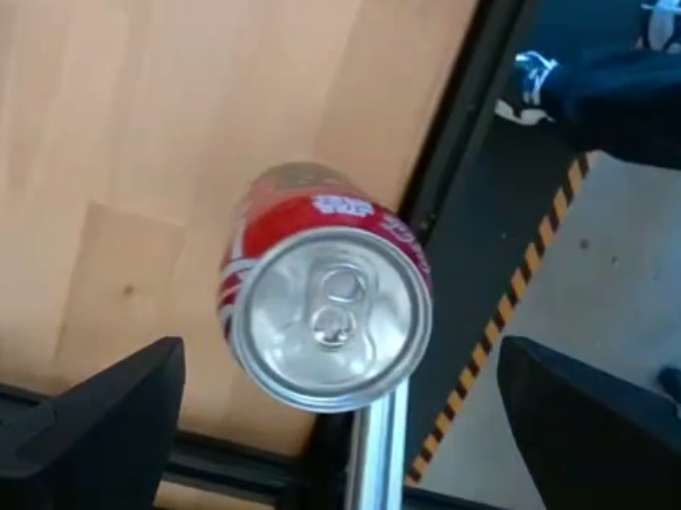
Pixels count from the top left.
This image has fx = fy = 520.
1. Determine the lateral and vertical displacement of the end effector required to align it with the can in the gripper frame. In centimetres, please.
Left 0.1 centimeters, then up 0.7 centimeters.
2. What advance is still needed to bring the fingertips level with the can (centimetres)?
3.3 centimeters.
